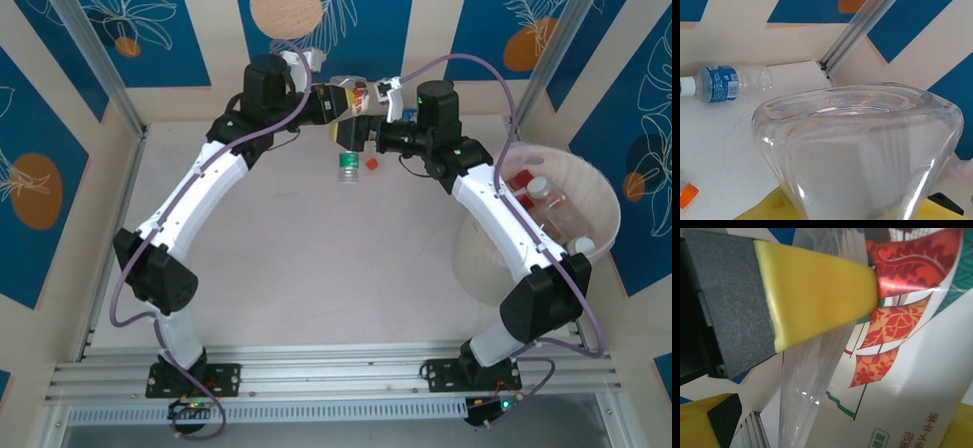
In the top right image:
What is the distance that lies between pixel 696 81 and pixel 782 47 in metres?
0.218

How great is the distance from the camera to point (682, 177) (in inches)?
16.28

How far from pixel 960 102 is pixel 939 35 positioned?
0.502 feet

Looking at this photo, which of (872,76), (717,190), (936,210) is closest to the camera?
(936,210)

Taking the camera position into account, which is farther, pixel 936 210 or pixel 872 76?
pixel 872 76

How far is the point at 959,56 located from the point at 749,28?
42.7 cm

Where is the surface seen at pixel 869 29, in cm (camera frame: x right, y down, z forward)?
(11.0, -20.3, 74.4)

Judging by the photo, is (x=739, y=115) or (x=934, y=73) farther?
(x=934, y=73)

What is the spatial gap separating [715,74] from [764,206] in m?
0.468

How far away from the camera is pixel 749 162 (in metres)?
0.523

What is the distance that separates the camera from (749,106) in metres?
0.590

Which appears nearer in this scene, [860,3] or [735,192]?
[735,192]

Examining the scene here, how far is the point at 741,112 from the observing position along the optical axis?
573mm

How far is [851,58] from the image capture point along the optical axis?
0.803 meters

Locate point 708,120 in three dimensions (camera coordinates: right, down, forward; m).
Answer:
(-0.201, 0.017, 0.527)

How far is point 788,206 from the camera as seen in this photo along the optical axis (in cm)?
8.0

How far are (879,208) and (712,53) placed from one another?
0.538 m

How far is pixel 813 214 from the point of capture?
0.235 feet

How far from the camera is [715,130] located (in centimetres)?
52.5

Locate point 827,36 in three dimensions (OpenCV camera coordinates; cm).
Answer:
(0.3, -18.2, 73.7)

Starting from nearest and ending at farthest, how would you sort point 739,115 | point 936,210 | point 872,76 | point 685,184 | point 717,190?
point 936,210
point 685,184
point 717,190
point 739,115
point 872,76

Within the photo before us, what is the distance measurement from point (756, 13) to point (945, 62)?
0.402 m

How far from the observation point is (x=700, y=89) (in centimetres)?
51.2
